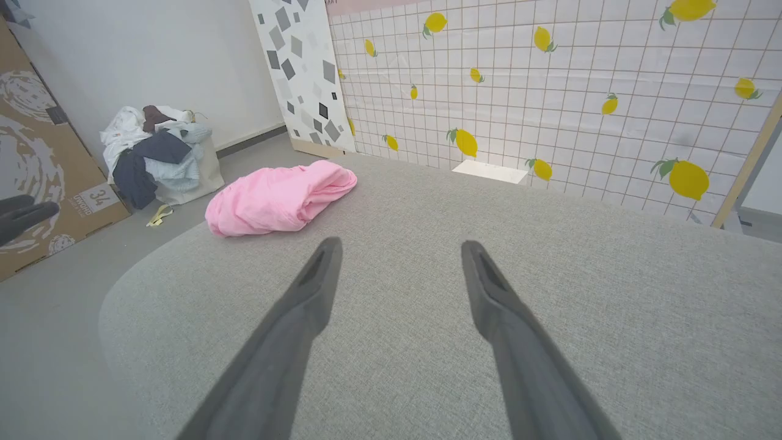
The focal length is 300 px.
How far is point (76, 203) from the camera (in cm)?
135.1
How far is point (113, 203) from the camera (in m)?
1.463
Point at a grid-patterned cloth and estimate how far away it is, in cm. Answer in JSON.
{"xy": [672, 68], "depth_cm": 61.5}
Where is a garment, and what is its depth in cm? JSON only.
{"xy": [275, 199], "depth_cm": 38.4}
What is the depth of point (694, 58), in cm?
58.5
